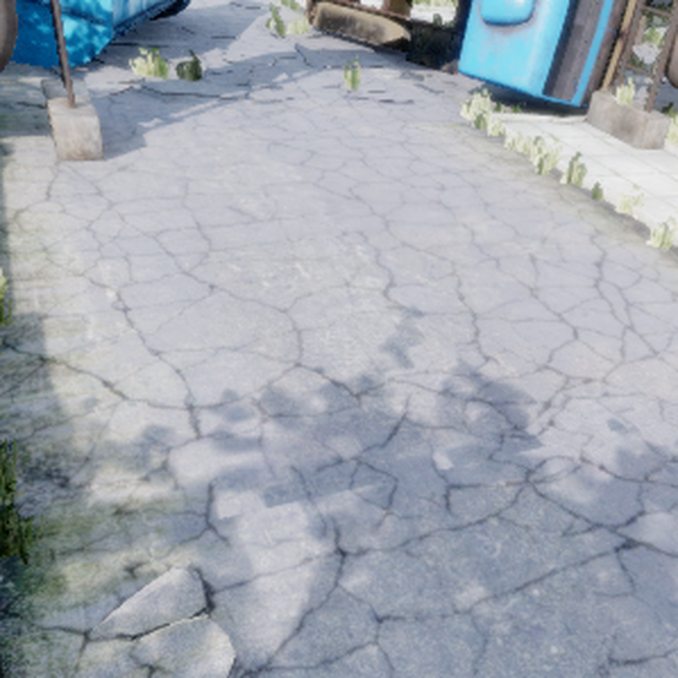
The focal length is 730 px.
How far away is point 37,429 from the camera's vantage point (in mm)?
5796

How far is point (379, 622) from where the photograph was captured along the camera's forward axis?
14.2ft

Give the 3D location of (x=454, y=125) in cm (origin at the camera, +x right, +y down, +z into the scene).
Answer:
(226, -390, 1407)

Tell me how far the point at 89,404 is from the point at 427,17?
21813 millimetres

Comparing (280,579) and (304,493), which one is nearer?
(280,579)

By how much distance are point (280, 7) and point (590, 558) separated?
20600mm

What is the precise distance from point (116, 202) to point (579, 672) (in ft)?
25.7

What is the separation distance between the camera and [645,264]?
9329 mm

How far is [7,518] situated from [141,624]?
116 centimetres

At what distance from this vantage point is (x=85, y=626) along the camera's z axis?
4.26 m

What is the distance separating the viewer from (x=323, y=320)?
750 centimetres

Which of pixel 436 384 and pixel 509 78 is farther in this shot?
pixel 509 78

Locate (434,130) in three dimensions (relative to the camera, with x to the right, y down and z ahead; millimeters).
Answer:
(1821, -3696, 13692)

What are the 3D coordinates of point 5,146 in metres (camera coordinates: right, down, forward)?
(-4.47, -2.53, 11.03)

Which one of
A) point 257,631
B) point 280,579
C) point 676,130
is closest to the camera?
point 257,631

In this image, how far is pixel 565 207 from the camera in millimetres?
10877

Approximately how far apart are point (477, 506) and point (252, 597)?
1.80 m

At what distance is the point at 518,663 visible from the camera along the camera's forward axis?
4.09 meters

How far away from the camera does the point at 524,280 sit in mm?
8652

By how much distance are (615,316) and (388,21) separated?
42.6 feet

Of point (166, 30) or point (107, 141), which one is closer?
point (107, 141)

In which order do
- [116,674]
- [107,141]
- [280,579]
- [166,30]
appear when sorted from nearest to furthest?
[116,674] < [280,579] < [107,141] < [166,30]

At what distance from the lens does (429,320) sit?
7.65 meters
